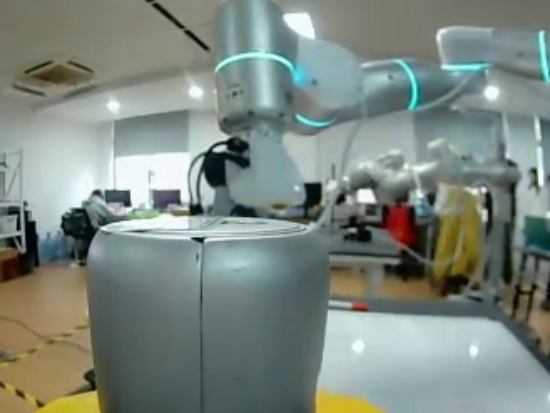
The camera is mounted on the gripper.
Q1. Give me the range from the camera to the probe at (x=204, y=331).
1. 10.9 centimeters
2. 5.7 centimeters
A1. 2.

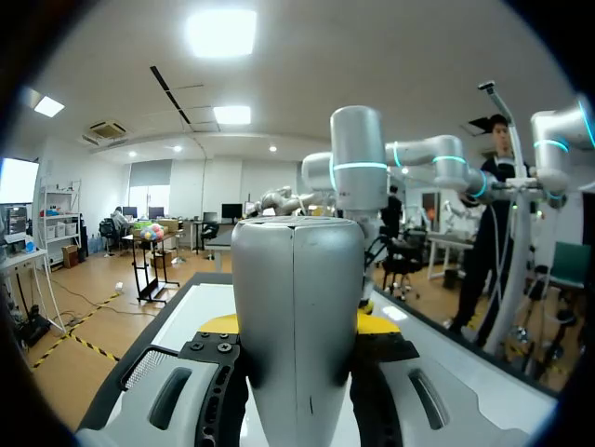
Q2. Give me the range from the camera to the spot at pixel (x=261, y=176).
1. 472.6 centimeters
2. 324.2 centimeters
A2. 1.

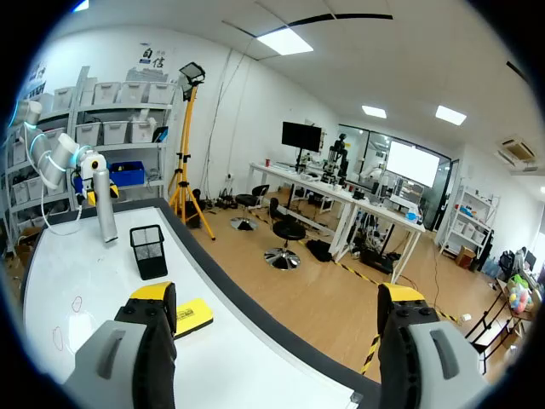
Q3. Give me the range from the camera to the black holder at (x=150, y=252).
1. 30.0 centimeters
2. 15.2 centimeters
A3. 1.

